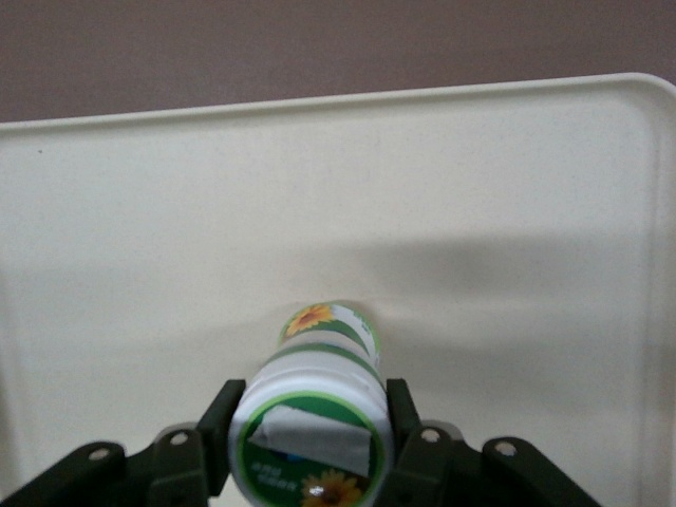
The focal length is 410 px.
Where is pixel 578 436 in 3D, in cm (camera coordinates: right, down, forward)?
(13.2, 10.2, 22.6)

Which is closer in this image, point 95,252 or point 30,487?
point 30,487

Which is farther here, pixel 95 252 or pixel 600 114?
pixel 95 252

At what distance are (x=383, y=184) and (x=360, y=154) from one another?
1.9 centimetres

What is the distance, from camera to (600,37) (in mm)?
196

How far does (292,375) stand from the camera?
123 mm

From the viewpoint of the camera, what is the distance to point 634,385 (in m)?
0.219

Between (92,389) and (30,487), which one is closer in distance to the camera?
(30,487)

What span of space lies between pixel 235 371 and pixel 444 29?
212 millimetres

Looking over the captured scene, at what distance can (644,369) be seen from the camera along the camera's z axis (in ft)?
0.713

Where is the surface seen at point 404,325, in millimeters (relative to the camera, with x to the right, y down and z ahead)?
(33, 39, 221)

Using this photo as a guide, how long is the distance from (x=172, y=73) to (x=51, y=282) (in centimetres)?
13.5

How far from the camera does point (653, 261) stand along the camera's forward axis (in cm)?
20.9

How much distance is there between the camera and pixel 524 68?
0.200 m

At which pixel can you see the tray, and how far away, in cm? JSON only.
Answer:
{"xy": [498, 210], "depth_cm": 20.9}

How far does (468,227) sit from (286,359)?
0.408 feet

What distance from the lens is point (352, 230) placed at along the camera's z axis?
21.5 cm

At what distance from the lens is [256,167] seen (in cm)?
21.2

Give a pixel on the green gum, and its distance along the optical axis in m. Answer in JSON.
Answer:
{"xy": [314, 420], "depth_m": 0.120}
